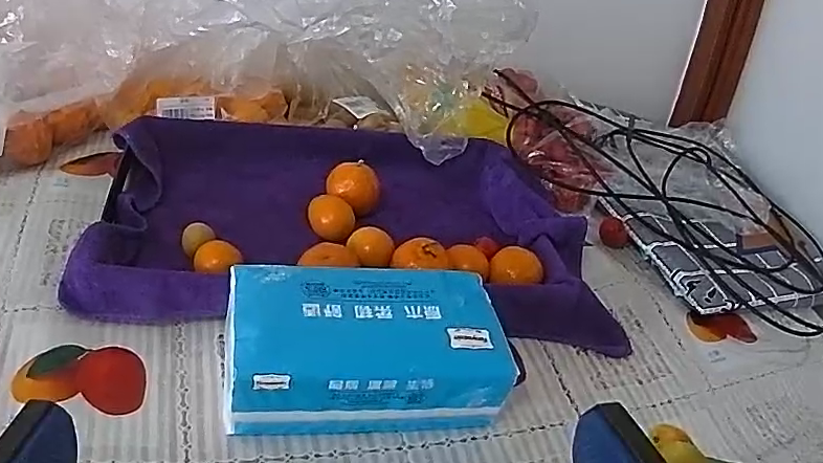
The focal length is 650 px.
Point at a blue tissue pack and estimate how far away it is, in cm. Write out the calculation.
Location: (363, 361)
Opposite edges: (224, 350), (512, 350)
Size in pixels = 512 - 224 = 288 px
Physical size ≈ 15.7 cm
Distance from the camera = focal length · physical size / size in pixels = 650 · 15.7 / 288 = 35.4 cm
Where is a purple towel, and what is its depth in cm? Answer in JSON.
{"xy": [253, 173], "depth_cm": 55.2}
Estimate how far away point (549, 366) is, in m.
0.41
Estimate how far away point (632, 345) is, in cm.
43.8
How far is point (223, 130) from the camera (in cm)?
55.3
